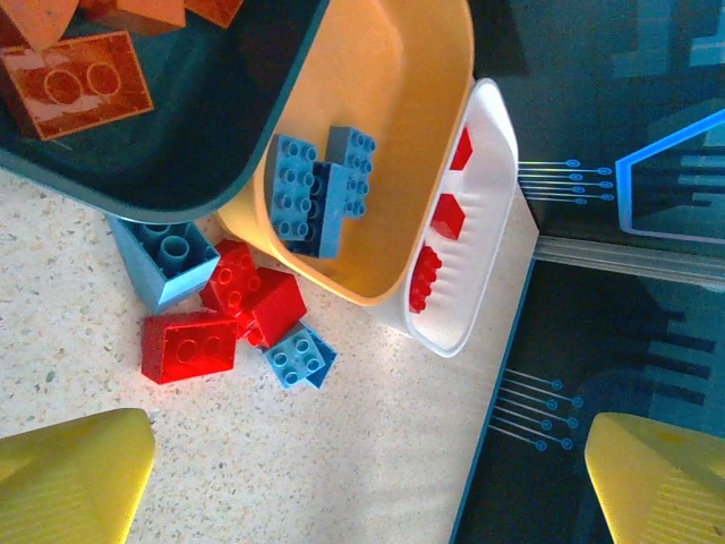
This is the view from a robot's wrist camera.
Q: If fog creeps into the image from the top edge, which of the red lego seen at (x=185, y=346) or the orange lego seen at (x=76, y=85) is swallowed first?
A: the orange lego
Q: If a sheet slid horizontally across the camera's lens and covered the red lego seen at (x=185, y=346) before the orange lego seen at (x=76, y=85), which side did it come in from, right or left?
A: right
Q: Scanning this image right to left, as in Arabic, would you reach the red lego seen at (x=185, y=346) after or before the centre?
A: after
